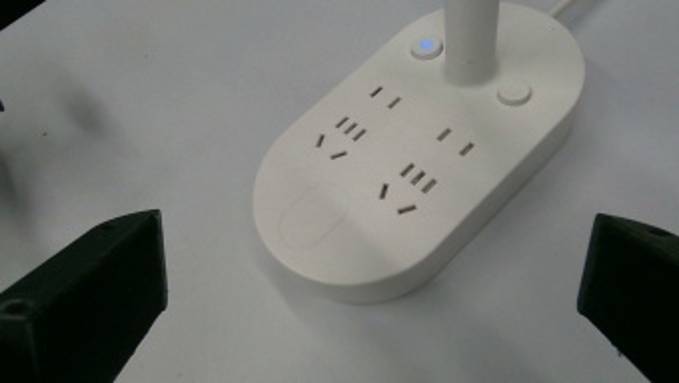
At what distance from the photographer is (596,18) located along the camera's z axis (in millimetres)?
247

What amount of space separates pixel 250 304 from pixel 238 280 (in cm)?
1.5

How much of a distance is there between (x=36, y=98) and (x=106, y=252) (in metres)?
0.357

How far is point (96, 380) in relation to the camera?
69 mm

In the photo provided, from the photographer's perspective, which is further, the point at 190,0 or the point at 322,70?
the point at 190,0

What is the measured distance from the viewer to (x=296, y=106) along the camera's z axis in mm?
270

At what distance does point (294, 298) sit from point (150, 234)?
13.4 cm

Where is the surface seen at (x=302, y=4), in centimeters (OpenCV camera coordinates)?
(-2.7, -13.7, 31.8)

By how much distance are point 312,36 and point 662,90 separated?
20.3 centimetres

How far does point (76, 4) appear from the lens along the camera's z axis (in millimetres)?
404

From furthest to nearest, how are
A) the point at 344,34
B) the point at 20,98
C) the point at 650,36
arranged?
the point at 20,98 > the point at 344,34 > the point at 650,36

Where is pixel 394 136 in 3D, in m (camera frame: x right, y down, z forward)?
(0.025, -0.026, 0.204)

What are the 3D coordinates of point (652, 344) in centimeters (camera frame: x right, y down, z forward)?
(5.5, 2.7, 7.8)

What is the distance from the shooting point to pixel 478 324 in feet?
0.605

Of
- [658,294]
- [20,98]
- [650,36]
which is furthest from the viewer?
[20,98]

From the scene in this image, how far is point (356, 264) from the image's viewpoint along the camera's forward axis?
7.01 inches

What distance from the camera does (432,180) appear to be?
18.8cm

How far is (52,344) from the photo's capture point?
0.195ft

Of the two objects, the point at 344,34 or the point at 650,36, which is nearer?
the point at 650,36

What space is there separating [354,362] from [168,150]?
0.180 meters

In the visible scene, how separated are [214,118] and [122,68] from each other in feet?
0.378

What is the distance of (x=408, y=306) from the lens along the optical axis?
7.69 inches

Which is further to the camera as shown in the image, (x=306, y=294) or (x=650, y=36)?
(x=650, y=36)
